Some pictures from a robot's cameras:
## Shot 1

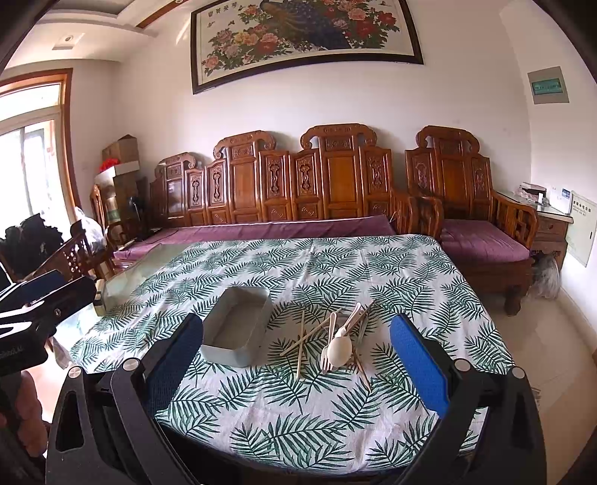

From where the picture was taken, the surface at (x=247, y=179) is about 1.65 metres away.
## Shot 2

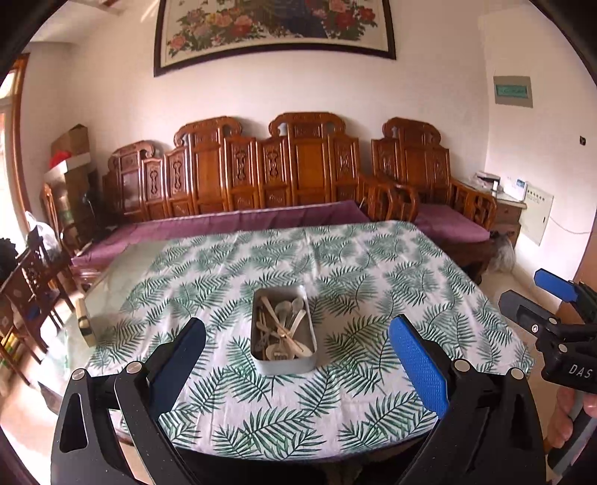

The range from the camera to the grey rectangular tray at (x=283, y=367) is 0.38 metres.
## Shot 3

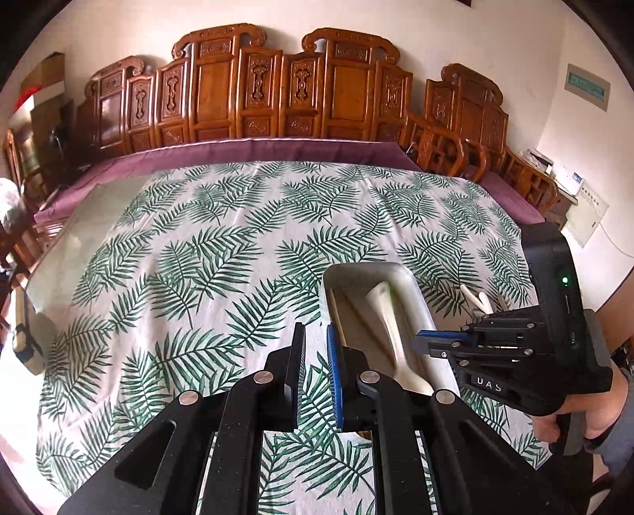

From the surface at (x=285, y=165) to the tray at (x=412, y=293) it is 0.48 metres.
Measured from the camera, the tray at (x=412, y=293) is 0.30 metres away.
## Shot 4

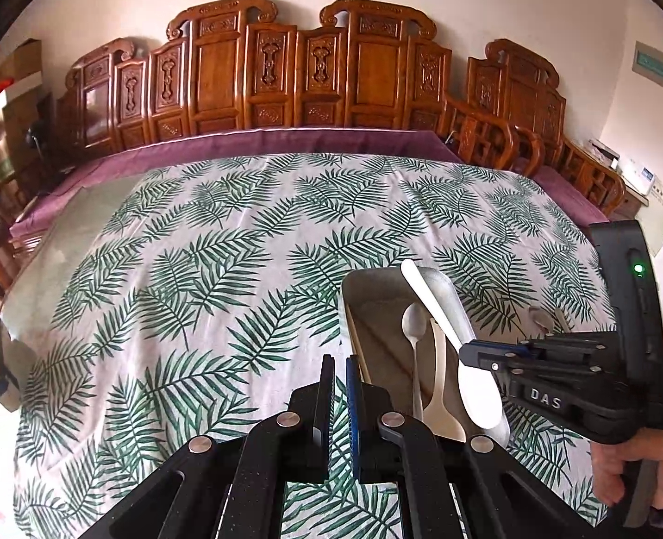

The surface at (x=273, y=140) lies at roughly 1.00 metres from the camera.
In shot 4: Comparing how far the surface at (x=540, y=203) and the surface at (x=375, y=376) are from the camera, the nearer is the surface at (x=375, y=376).
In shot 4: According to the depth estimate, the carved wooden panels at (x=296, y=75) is 1.03 metres from the camera.
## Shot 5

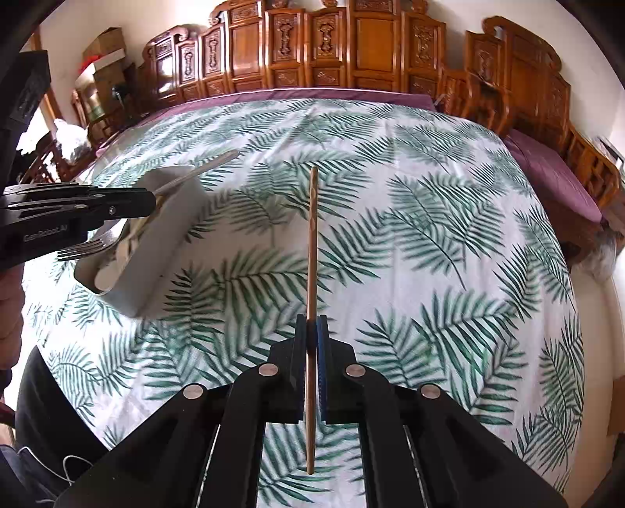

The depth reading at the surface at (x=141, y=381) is 0.17 metres.
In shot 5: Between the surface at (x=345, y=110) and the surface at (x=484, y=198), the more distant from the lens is the surface at (x=345, y=110).
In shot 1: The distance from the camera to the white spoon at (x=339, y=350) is 0.37 metres.
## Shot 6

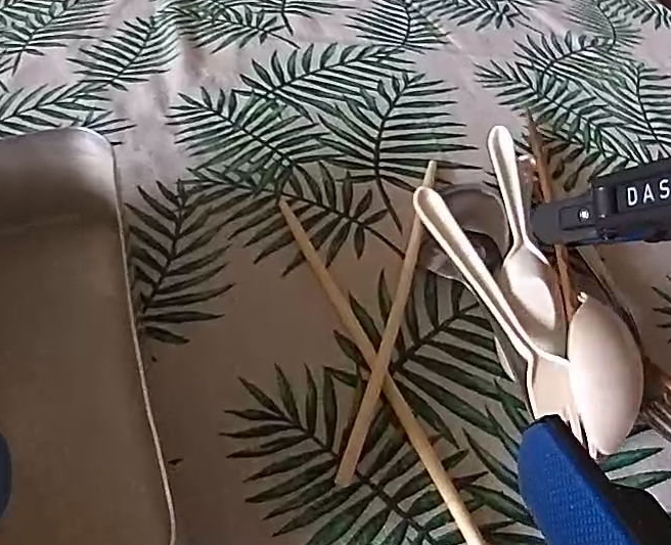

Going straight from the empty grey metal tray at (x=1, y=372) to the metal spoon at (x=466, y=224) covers 0.23 metres.
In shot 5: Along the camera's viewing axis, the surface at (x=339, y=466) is 0.13 metres out.
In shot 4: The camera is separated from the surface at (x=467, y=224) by 0.47 metres.
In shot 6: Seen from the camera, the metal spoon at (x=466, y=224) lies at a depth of 0.31 metres.
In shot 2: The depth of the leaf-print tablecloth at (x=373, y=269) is 0.68 metres.
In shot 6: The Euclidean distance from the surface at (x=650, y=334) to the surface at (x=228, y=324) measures 0.20 metres.
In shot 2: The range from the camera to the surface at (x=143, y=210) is 1.48 metres.
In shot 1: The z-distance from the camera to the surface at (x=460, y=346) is 0.35 metres.
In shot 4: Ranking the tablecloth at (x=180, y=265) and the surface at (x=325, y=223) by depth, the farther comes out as the surface at (x=325, y=223).
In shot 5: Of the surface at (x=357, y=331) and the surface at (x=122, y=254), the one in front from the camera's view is the surface at (x=357, y=331).
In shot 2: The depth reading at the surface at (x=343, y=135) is 1.41 metres.
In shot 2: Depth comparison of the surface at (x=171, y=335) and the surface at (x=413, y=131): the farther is the surface at (x=413, y=131).
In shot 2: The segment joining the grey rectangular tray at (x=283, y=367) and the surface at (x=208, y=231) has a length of 1.05 metres.
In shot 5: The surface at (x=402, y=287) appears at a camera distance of 0.22 metres.
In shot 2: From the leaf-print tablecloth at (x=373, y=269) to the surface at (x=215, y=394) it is 0.55 metres.
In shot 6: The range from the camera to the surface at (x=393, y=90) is 0.39 metres.
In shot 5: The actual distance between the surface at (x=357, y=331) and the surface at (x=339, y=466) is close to 0.12 metres.
